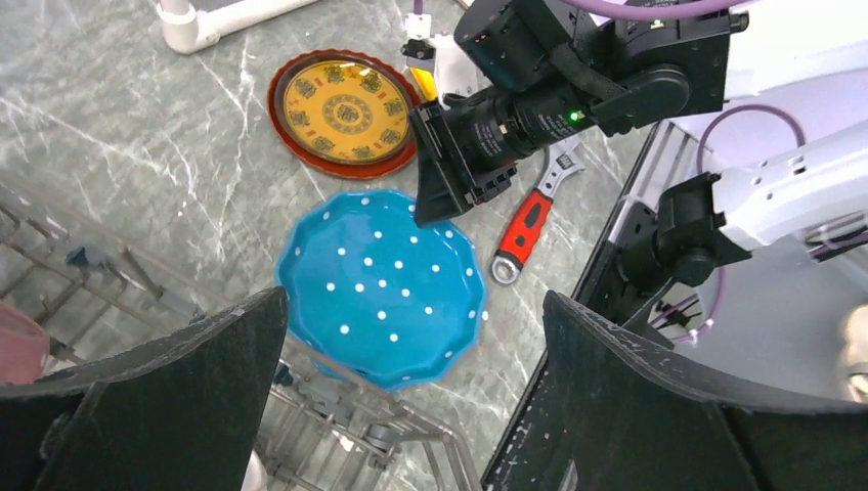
Looking at the image, is the dish rack at pixel (345, 439) situated on the gripper's left or right? Answer: The answer is left.
What's the sideways correction so the jaws line up with the blue plate at pixel (381, 280)? Answer: I'd say 45 millimeters left.
Give the depth of the dish rack at pixel (345, 439) relative to the camera. Answer: It's about 370 millimeters away.
how much further forward from the gripper tips to the blue plate at pixel (381, 280) Answer: Still 163 millimeters.
